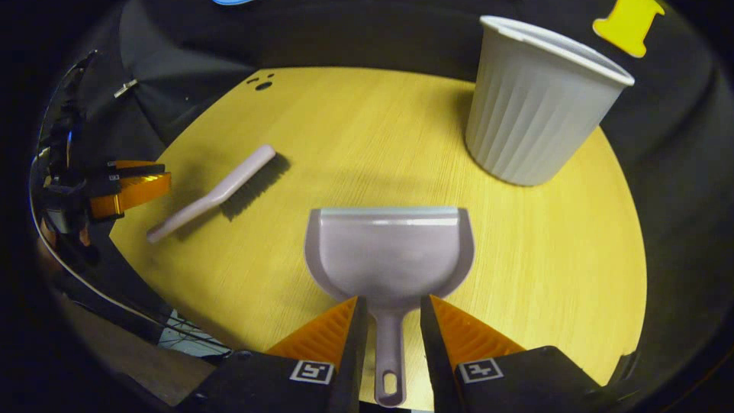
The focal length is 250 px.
Less than 0.2 m from the camera: is that where the surface at (558, 214) is? no
What is the distance between the surface at (552, 216) and the surface at (524, 251), measured point to point? (in m) Round it. 0.07
What's the as-the-crow-flies distance from the surface at (526, 237) to the surface at (497, 287)? (in m) Round it. 0.08
Length of the straight line joining the surface at (558, 214) and the surface at (523, 259)? (in m) Round it. 0.10
From this vantage point, how far off is the surface at (523, 259)? (in m) Round it. 0.23
the surface at (524, 251) further than 0.18 m from cam yes
Report the depth value at the surface at (497, 287). (in m) Round it. 0.22
In this picture, how far from the camera is the surface at (552, 216)? (in m) Round it. 0.25
